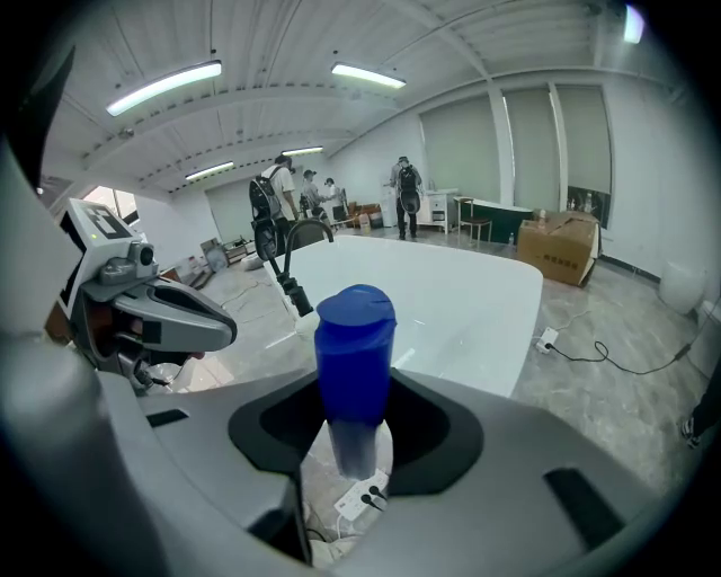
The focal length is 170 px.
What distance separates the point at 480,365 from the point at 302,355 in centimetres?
111.4

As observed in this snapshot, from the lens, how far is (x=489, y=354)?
550 millimetres

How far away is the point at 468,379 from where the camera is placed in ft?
1.880

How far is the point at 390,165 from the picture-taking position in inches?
151.32

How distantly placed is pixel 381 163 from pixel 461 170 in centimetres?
219.2

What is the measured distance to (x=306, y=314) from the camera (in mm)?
453

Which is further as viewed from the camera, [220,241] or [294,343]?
[220,241]

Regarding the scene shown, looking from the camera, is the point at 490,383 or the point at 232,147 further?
the point at 232,147

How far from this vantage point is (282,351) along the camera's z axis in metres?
1.214

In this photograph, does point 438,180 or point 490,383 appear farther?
point 438,180

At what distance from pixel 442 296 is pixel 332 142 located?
223.01 inches

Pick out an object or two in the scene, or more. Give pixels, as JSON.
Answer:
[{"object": "blue bottle", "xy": [354, 349]}]

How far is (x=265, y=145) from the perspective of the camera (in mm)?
3033

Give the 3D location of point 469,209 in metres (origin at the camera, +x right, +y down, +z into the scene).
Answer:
(1.647, -1.144, 2.230)

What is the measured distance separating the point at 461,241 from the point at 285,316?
277.9cm

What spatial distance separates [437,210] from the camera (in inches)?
116.97

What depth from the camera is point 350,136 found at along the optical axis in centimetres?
390.1

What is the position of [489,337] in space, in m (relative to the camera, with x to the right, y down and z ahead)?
(0.532, 0.226, 0.592)
